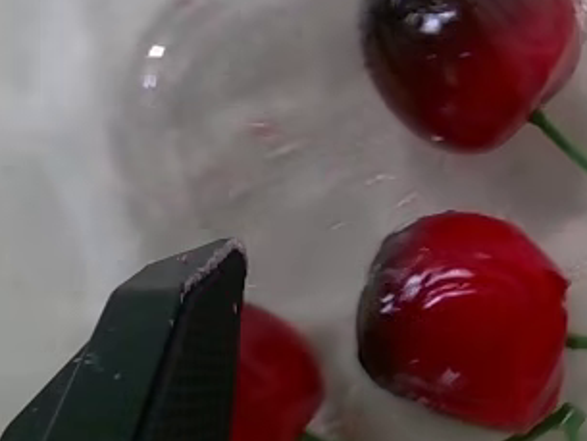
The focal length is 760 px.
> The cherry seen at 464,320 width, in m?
0.03
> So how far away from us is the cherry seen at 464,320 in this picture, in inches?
4
